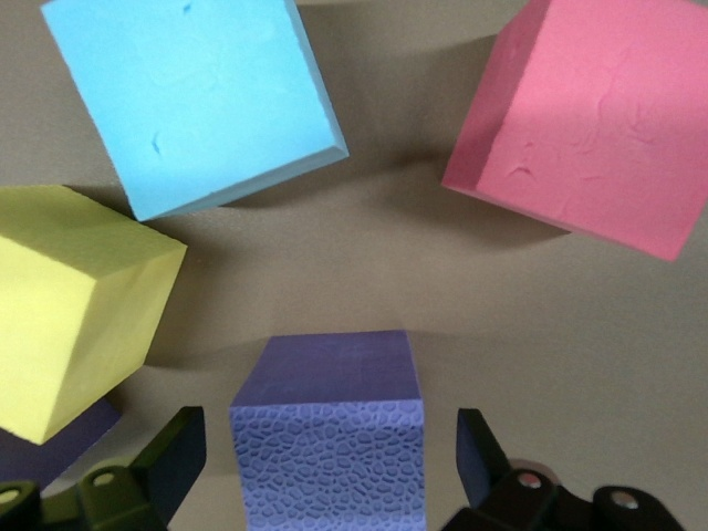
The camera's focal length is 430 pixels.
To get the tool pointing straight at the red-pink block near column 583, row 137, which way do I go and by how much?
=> 2.7 inches to the right, 4.0 inches up.
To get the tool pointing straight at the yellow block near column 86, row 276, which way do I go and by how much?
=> 2.7 inches to the left, 2.5 inches up.
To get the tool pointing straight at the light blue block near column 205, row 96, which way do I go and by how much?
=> 1.2 inches to the left, 4.4 inches up.
